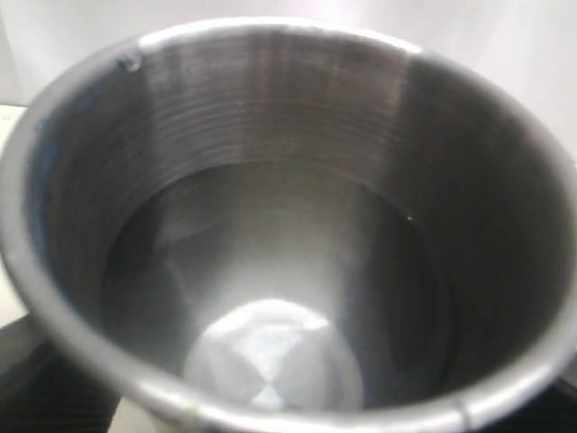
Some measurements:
which is nearer, the spot at pixel column 551, row 93 or the spot at pixel column 190, row 13

The spot at pixel column 190, row 13.

Depth of the spot at pixel column 478, row 21 from the viewer? A rough figure will do. Write numbers in words.

Twenty-six centimetres.

Tell me the distance from the camera to the spot at pixel column 416, row 42. A rough figure will do. Write numbers in words.

Twenty-seven centimetres.

How far is the spot at pixel column 38, row 74 away from the spot at pixel column 551, row 93? A rough figure will do. Write numbers in words.

Thirty-three centimetres.

At what distance from the camera does the spot at pixel column 35, row 63 appear? A rough figure will do. Write numbers in words.

Twenty-seven centimetres.

